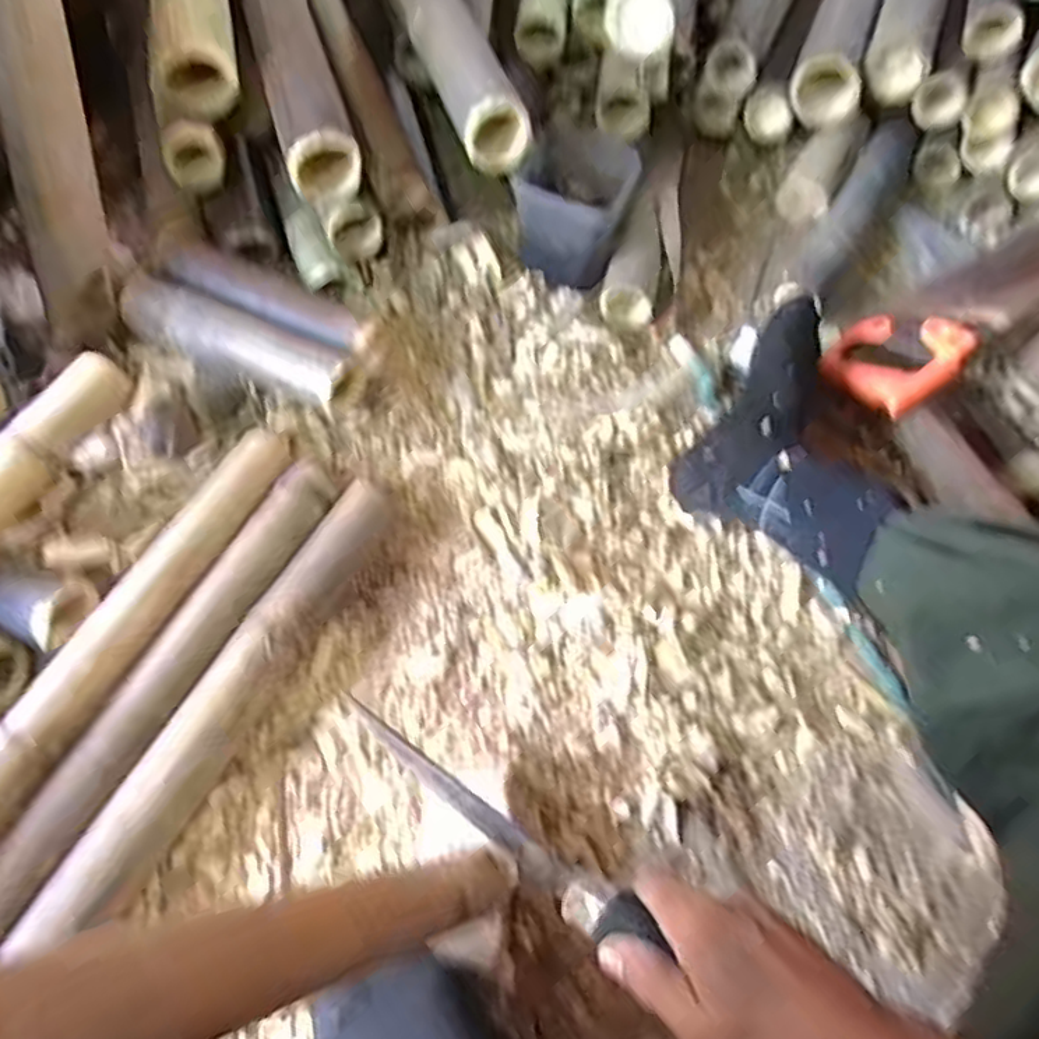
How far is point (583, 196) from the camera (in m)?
0.822
